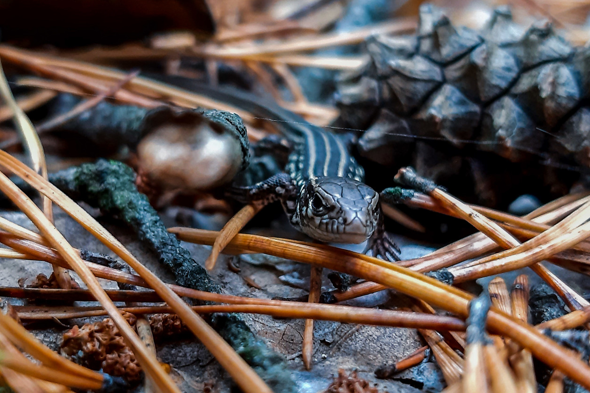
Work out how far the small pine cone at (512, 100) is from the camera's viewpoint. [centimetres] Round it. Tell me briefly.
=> The range from the camera to the small pine cone at (512, 100) is 7 centimetres.
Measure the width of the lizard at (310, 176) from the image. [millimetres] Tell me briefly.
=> The true width of the lizard at (310, 176) is 10 millimetres.
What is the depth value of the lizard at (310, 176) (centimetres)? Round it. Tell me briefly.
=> The lizard at (310, 176) lies at roughly 8 centimetres from the camera.
